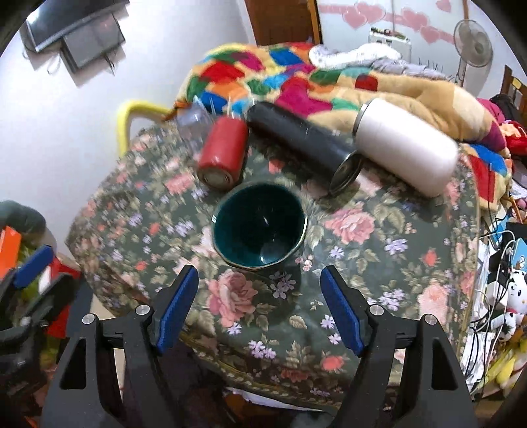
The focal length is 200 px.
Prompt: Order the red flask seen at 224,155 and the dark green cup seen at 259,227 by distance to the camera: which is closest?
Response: The dark green cup.

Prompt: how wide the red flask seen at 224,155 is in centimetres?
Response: 5.9 centimetres.

